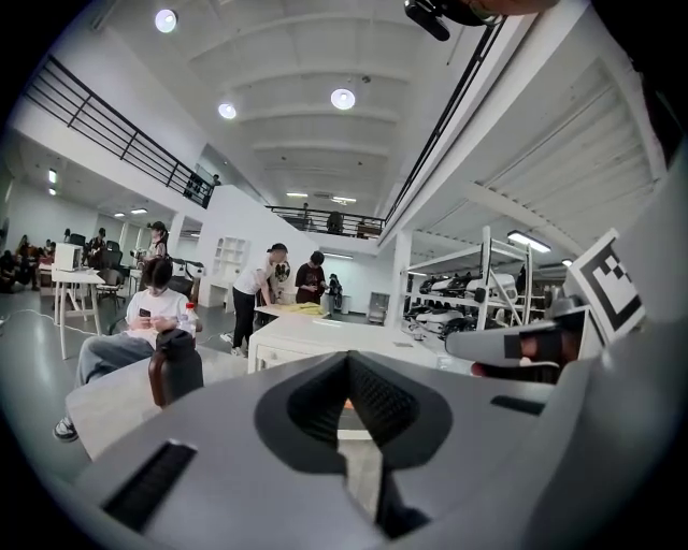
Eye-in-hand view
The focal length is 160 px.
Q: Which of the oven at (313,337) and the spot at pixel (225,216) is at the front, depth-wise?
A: the oven at (313,337)
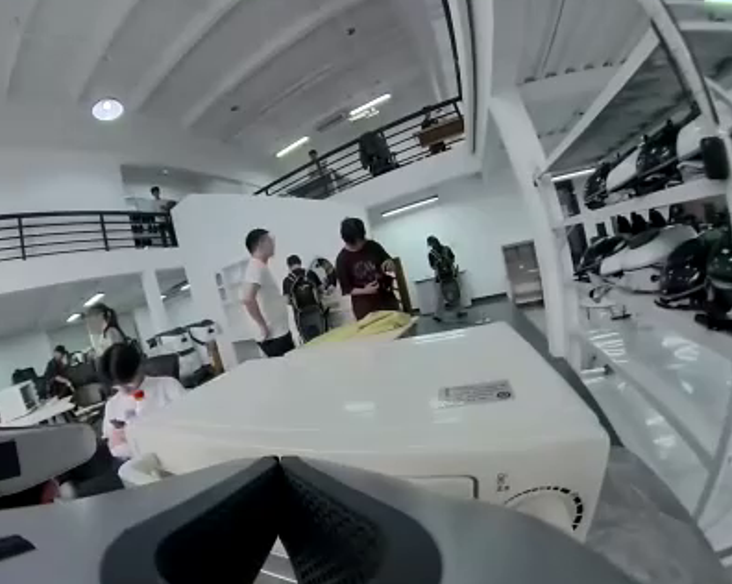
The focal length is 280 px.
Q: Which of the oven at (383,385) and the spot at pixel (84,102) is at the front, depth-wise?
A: the oven at (383,385)
